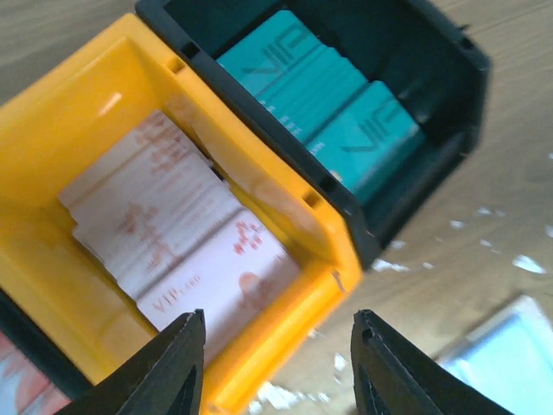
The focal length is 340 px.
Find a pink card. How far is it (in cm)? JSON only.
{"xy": [240, 270], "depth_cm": 20.9}
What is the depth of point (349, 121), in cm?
22.9
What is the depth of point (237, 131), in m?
0.156
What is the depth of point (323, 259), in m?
0.196
